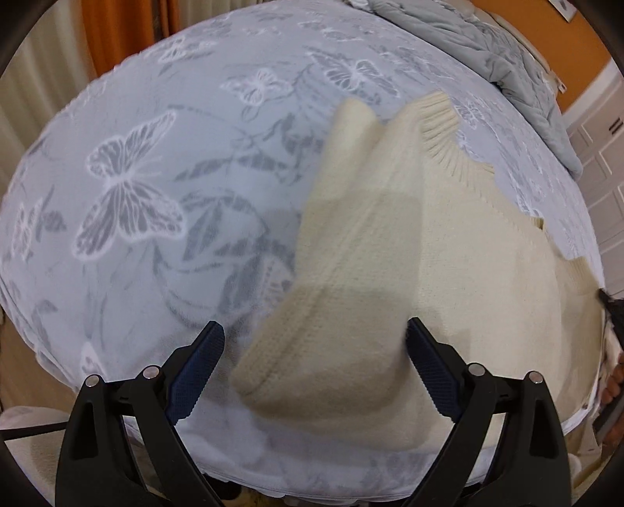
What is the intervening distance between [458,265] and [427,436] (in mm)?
130

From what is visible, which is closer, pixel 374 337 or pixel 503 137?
pixel 374 337

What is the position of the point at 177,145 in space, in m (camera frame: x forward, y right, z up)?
(0.152, -0.103, 0.085)

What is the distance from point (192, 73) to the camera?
7.35 inches

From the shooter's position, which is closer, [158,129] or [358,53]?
[158,129]

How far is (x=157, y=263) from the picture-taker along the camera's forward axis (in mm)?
123

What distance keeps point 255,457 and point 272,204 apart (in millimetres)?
157

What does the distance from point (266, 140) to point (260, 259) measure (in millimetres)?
96

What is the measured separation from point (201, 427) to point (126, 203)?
0.15m

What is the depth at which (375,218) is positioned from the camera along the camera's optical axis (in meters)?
0.12

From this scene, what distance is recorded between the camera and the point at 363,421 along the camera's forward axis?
0.354 ft

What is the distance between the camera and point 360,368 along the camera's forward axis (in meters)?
0.10

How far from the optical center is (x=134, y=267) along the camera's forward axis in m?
0.12

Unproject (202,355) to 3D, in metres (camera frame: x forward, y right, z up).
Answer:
(0.087, -0.045, -0.042)

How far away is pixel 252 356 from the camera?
96 mm

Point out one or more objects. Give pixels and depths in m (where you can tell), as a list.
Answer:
- sweater (410,234)
- quilted grey comforter (527,78)
- collar (449,129): 0.175 m

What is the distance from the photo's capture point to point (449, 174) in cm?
18.7

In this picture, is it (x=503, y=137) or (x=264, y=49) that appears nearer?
(x=264, y=49)
